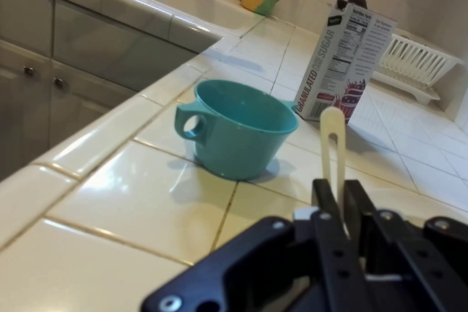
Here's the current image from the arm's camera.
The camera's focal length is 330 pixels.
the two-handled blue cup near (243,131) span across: 0.082 meters.
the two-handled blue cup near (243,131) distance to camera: 0.260 meters.
